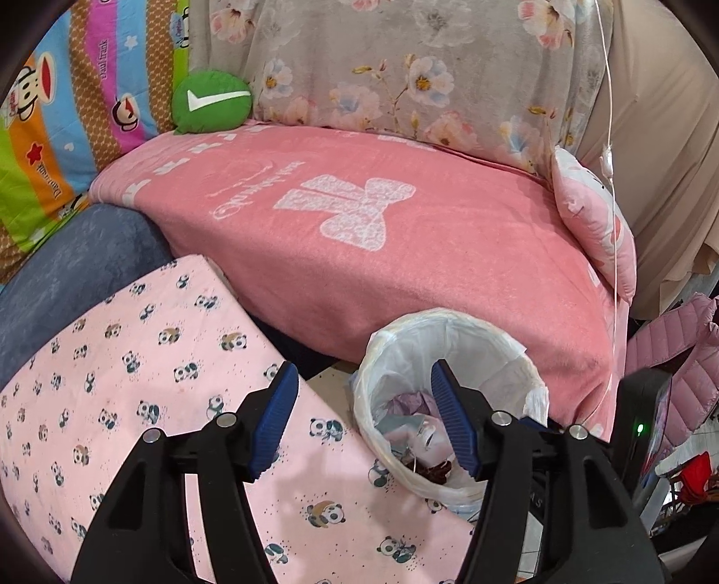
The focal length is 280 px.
Query: How far from the spot at pixel (x=304, y=402) is the spot at pixel (x=188, y=310)? I need it in cm. Just the number.
Result: 21.5
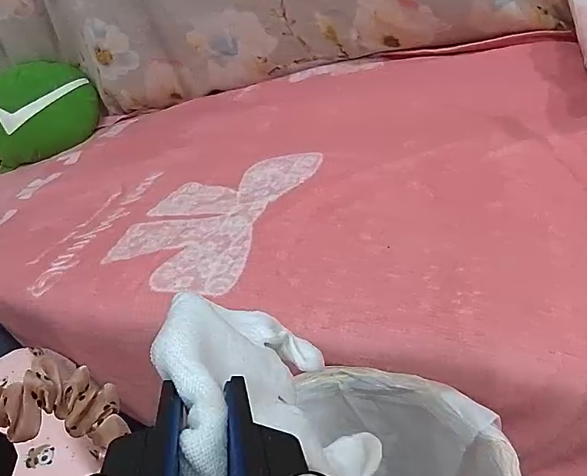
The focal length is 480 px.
Query: How far from the spot at pixel (x=229, y=64) is the spot at pixel (x=459, y=164)? I need it in cm. Just the number.
Result: 67.3
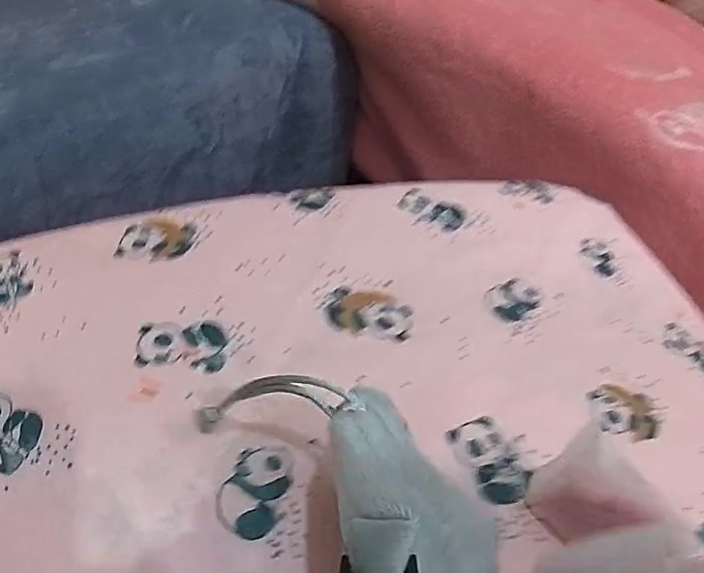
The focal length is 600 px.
Query: How far from the spot at pixel (x=684, y=428) is the spot at pixel (x=453, y=406)? I need it in cm. Just the number.
Result: 11.0
